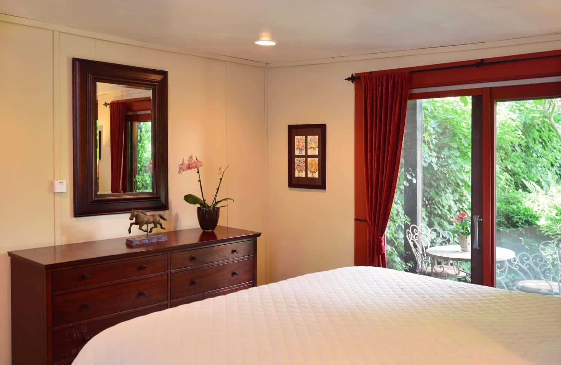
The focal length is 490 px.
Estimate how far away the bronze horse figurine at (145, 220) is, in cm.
355.3
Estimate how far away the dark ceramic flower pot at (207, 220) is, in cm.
401.2
